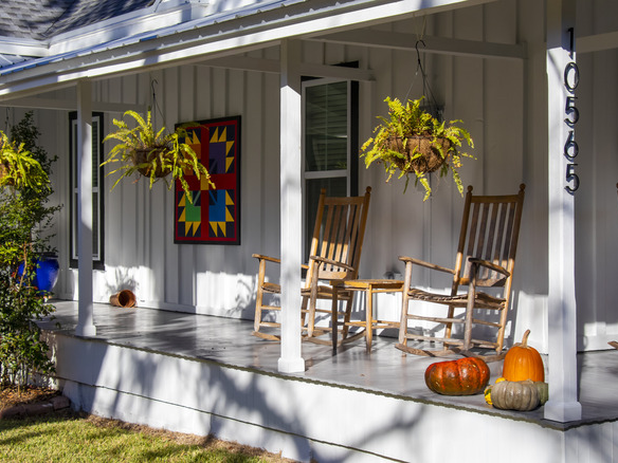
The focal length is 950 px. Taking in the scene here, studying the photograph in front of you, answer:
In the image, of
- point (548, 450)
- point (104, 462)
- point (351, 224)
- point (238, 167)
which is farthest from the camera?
point (238, 167)

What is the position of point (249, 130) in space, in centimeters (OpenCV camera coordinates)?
(-51, -86, 807)

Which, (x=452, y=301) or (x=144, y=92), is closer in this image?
(x=452, y=301)

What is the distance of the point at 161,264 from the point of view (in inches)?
357

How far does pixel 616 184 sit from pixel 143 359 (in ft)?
10.6

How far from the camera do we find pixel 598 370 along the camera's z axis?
526 centimetres

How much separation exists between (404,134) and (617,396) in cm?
175

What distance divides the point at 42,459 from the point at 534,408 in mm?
2783

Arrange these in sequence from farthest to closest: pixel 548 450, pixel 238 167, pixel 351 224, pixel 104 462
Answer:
1. pixel 238 167
2. pixel 351 224
3. pixel 104 462
4. pixel 548 450

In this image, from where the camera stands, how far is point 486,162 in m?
6.30

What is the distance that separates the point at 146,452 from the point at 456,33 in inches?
135

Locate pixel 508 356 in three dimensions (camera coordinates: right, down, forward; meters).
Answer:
(0.94, 0.59, 4.52)

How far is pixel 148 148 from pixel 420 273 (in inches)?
85.8

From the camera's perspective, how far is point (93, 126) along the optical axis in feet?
33.1

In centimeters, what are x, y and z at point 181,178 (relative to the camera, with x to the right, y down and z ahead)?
(-94, -39, 702)

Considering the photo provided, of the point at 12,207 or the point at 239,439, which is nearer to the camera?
the point at 239,439

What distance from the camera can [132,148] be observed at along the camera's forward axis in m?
7.13

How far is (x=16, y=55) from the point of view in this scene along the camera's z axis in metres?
10.5

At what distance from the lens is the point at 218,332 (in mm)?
7088

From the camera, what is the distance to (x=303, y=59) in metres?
7.68

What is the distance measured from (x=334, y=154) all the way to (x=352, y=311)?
120cm

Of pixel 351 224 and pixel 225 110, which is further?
pixel 225 110

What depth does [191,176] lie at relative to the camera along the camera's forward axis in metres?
8.76
